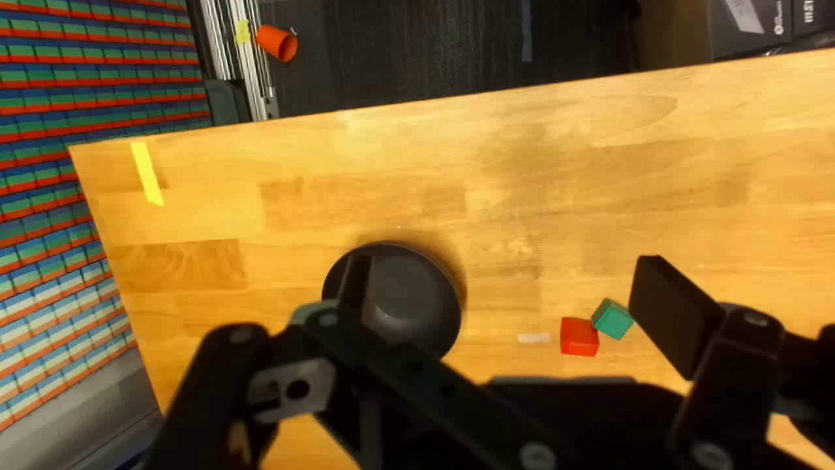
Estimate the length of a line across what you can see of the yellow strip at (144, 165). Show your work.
Physical size ≈ 8.8 cm
Endpoints: (137, 142), (156, 203)
Size in pixels = √((156 − 137)² + (203 − 142)²) = 64 px
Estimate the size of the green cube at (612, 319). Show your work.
Physical size ≈ 4.1 cm
Endpoints: (597, 309), (627, 329)
Size in pixels = √((627 − 597)² + (329 − 309)²) = 36 px
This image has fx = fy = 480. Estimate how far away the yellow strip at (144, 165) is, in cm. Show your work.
Depth = focal length × physical size / size in pixels = 480 × 8.8 / 64 = 66.0 cm
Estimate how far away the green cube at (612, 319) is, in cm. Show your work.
Depth = focal length × physical size / size in pixels = 480 × 4.1 / 36 = 54.7 cm
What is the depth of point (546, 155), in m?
0.541
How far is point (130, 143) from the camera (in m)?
0.671
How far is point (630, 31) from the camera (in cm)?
125.7
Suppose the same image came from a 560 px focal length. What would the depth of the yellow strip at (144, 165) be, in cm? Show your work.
Depth = focal length × physical size / size in pixels = 560 × 8.8 / 64 = 77.0 cm
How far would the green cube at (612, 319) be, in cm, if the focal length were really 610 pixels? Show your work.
Depth = focal length × physical size / size in pixels = 610 × 4.1 / 36 = 69.5 cm
